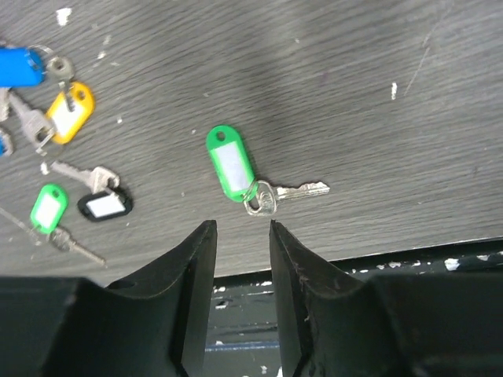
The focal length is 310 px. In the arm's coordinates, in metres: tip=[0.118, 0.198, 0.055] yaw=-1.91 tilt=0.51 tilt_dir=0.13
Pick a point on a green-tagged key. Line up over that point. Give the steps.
Green-tagged key: pixel (231, 163)
Going straight down, the gripper lands at: (261, 191)
Offset right in the picture ≈ -0.017 m
Offset up in the picture ≈ 0.018 m
Picture right, in the arm's axes = (cos(yaw), sin(yaw)) = (cos(-1.91), sin(-1.91)) = (-0.333, -0.943)
Picture up, in the arm's axes = (-sin(yaw), cos(yaw)) = (0.943, -0.333)
Move = offset right × picture right + offset up × picture up = -0.017 × (-0.333, -0.943) + 0.018 × (0.943, -0.333) = (0.023, 0.010) m
New position = tip + move = (0.118, 0.198) + (0.023, 0.010) = (0.141, 0.208) m
Distance to move = √(0.023² + 0.010²) = 0.025 m
Lined up to begin with (within 0.02 m)? 0.025 ≥ 0.02, so no
